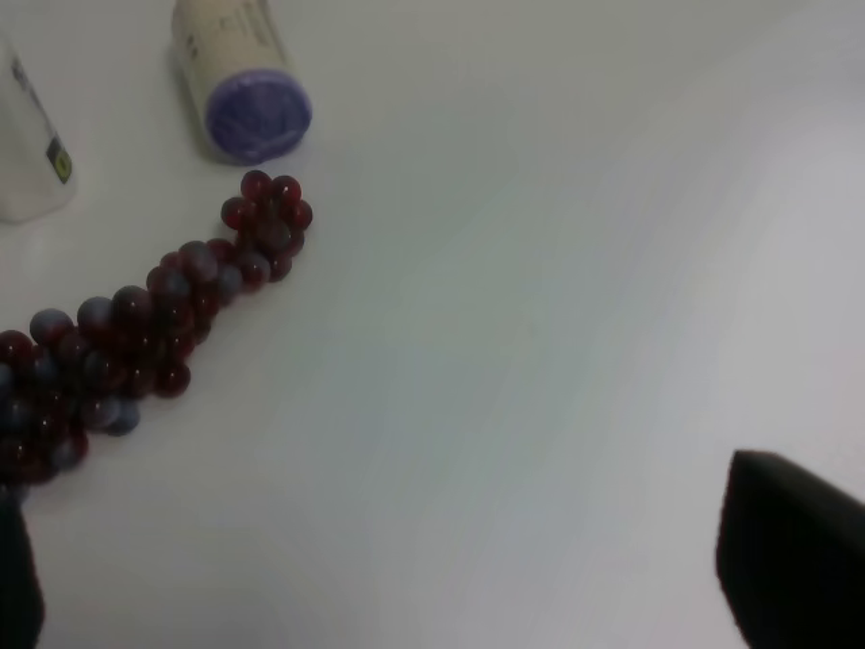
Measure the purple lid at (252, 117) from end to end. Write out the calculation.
True size ≈ 6.2 cm
Edge pixels: (212, 137), (304, 92)
Size in the image = sqrt((304 - 212)^2 + (137 - 92)^2) = 102 px
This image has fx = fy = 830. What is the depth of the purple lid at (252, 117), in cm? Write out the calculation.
Distance = focal length * true size / size in the image = 830 * 6.2 / 102 = 50.5 cm
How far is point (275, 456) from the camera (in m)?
0.412
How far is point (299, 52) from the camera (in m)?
0.595
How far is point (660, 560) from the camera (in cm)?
38.2
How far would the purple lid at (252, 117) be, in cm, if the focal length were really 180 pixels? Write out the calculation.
Distance = focal length * true size / size in the image = 180 * 6.2 / 102 = 10.9 cm
